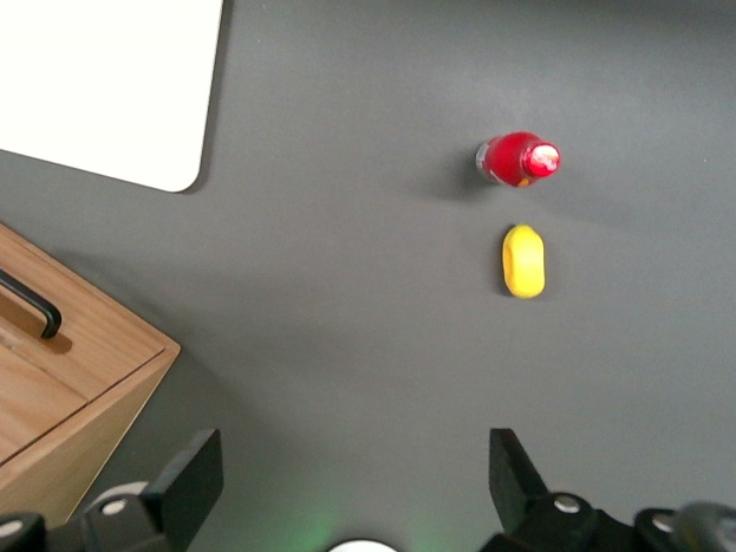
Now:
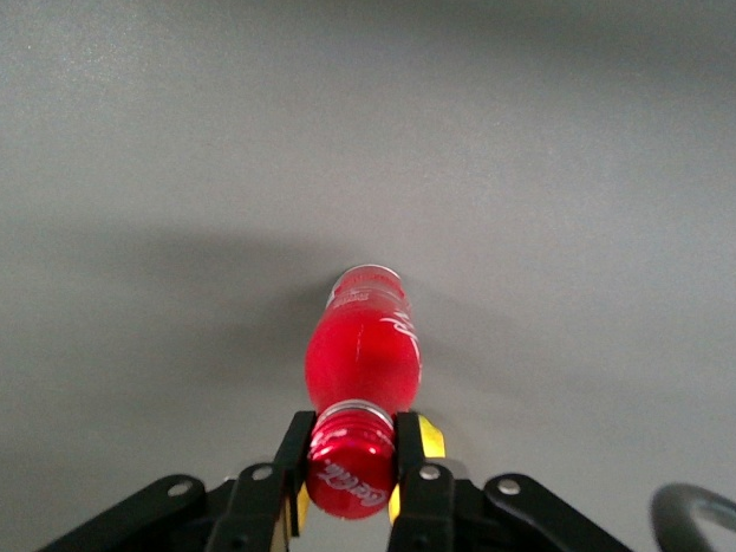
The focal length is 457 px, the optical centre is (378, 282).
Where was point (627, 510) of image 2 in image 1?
[643, 294]
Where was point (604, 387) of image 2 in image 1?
[630, 213]
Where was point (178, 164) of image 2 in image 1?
[398, 80]
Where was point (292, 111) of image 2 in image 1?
[462, 50]
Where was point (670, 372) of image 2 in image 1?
[670, 205]
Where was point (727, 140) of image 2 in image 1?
[703, 63]
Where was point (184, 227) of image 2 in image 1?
[398, 115]
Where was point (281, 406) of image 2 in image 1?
[443, 222]
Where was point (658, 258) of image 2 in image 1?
[663, 134]
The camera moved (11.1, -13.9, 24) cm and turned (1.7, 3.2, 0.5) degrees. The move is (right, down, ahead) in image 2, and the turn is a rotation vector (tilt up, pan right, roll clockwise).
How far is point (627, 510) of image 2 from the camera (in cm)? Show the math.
Same point in image 1: (643, 294)
Lens distortion: small
Corrected for the turn = (643, 294) rotated by (-1.7, -3.2, -0.5) degrees = (610, 305)
Shift in y = 305 − 510 = -205 px
Pixels from centre = 305 − 282 = 23 px
Depth = (focal length × move down − pixels from centre × move ahead) ÷ shift = (457 × (-13.9) − 23 × 24) ÷ (-205) = (-6352.3 − 552) ÷ (-205) = -6904.3 ÷ (-205) = 33.7 cm
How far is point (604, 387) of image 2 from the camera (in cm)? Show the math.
Same point in image 1: (630, 213)
Lens distortion: small
Corrected for the turn = (630, 213) rotated by (-1.7, -3.2, -0.5) degrees = (596, 227)
Shift in y = 227 − 387 = -160 px
Pixels from centre = 227 − 282 = -55 px
Depth = (focal length × move down − pixels from centre × move ahead) ÷ shift = (457 × (-13.9) − (-55) × 24) ÷ (-160) = (-6352.3 − (-1320)) ÷ (-160) = -5032.3 ÷ (-160) = 31.5 cm
